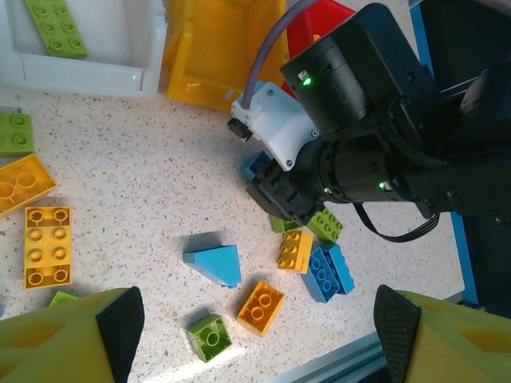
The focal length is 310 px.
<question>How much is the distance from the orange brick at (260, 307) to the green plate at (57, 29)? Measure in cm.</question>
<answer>33.7 cm</answer>
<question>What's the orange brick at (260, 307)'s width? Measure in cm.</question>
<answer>3.5 cm</answer>
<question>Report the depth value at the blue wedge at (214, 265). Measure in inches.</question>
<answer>12.0 in</answer>
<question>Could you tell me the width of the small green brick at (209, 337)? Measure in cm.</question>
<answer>3.6 cm</answer>
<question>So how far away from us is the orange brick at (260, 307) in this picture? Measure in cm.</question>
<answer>33.6 cm</answer>
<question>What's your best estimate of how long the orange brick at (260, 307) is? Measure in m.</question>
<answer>0.051 m</answer>
